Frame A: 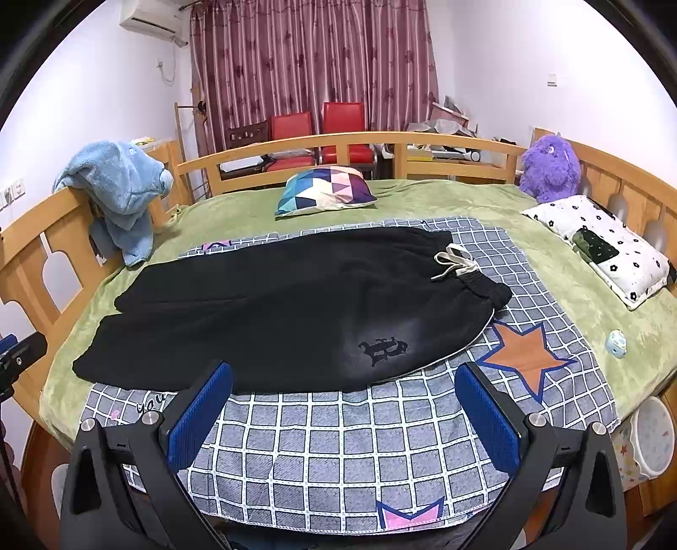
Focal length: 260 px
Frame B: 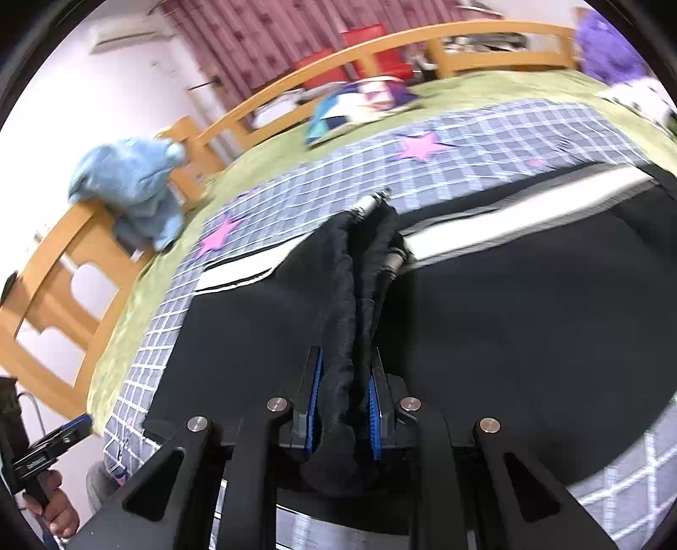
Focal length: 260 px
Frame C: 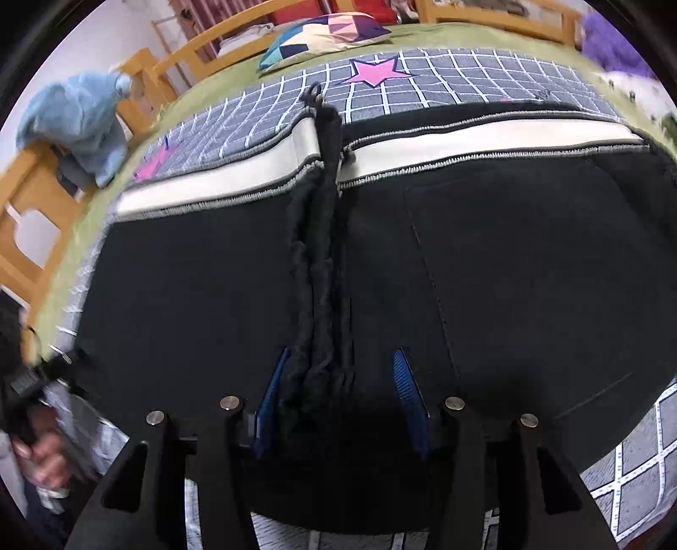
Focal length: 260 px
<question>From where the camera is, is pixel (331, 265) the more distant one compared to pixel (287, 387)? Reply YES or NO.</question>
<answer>YES</answer>
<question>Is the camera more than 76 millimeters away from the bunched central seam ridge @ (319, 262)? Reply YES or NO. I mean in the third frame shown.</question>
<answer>YES</answer>
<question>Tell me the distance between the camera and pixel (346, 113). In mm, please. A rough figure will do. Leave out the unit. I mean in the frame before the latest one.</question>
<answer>605</answer>
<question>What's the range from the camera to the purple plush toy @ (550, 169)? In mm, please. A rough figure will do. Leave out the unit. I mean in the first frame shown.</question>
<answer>828</answer>
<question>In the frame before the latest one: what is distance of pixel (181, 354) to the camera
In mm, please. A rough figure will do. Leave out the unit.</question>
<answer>251</answer>
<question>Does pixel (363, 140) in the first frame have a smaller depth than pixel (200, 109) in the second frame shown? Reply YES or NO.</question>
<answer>YES</answer>
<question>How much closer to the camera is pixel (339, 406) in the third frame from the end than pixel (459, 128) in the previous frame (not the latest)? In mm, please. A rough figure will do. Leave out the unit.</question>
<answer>55</answer>
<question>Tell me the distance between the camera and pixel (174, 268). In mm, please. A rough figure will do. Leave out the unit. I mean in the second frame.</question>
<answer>570</answer>
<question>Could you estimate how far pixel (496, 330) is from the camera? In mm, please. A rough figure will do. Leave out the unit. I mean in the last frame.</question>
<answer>96</answer>
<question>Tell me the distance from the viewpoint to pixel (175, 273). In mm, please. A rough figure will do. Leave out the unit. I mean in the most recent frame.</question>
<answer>171</answer>
